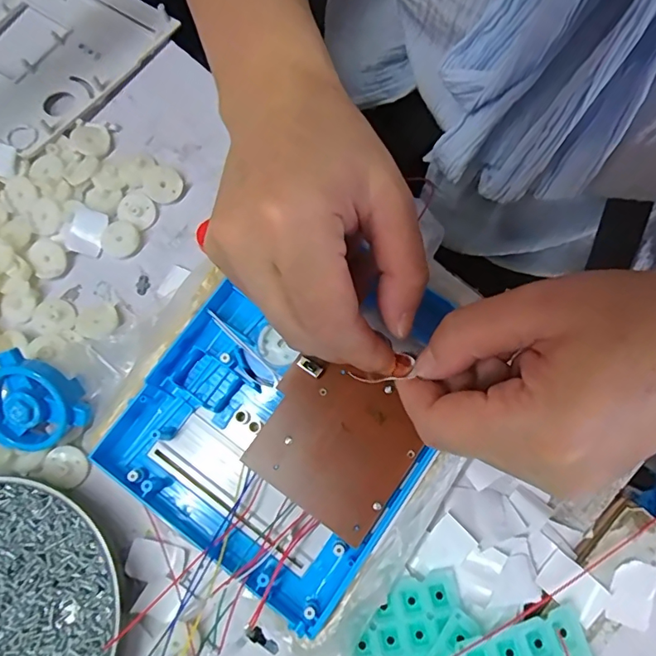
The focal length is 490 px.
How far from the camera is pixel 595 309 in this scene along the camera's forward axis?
0.534 feet

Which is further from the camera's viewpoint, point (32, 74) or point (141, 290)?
point (32, 74)

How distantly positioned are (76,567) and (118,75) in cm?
30.7

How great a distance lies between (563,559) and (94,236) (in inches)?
12.53

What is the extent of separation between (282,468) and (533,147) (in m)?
0.18

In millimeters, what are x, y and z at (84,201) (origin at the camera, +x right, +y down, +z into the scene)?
(-156, -81, 316)

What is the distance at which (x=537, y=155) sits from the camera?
20.9 centimetres

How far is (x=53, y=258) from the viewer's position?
0.30 meters

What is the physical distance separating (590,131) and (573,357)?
0.10m

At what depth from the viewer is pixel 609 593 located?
236mm

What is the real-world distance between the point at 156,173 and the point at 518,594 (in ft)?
1.03

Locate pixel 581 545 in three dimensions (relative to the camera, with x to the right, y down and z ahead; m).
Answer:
(0.130, 0.112, 0.254)

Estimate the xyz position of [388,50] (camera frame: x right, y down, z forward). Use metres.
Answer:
(0.040, -0.186, 0.333)

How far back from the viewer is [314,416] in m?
0.24

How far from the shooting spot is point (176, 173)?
315 millimetres

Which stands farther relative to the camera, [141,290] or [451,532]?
[141,290]

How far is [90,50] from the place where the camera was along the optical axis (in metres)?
0.34

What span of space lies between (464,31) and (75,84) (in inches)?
10.47

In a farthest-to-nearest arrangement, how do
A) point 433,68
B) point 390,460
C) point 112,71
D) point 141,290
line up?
point 112,71
point 141,290
point 433,68
point 390,460

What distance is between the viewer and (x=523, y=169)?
21.8 cm

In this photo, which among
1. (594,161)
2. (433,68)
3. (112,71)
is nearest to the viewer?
(594,161)

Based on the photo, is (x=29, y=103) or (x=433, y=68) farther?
(x=29, y=103)

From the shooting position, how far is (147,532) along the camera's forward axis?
26.6 centimetres
